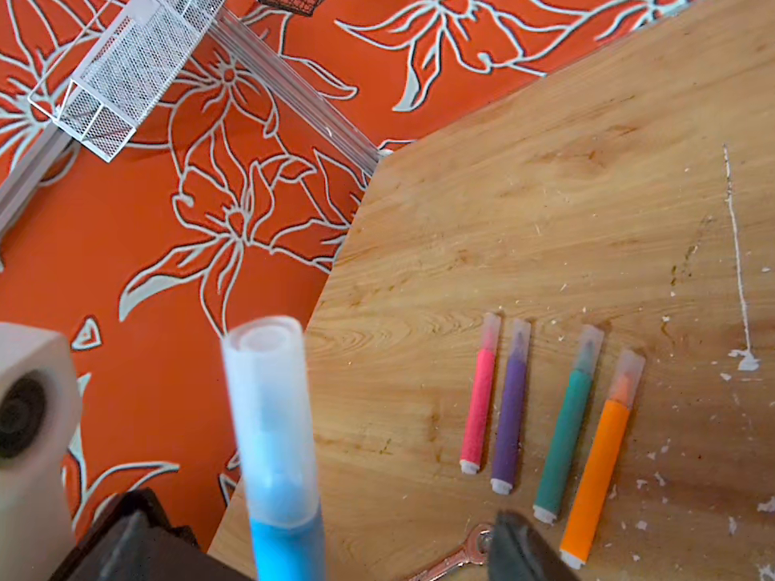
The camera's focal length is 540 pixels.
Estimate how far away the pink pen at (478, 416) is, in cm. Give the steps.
Actual size ≈ 13.6 cm
Opposite edges: (469, 474), (495, 313)
Size in the image = √((495 - 469)² + (474 - 313)²) = 163 px
Depth = focal length · actual size / size in the image = 540 · 13.6 / 163 = 45.1 cm
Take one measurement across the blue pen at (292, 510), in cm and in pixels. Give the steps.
Actual size ≈ 1.4 cm
Opposite edges: (249, 515), (320, 508)
Size in the image = √((320 - 249)² + (515 - 508)²) = 71 px
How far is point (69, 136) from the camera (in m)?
0.703
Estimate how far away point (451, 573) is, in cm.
39.3
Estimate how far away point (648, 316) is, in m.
0.381
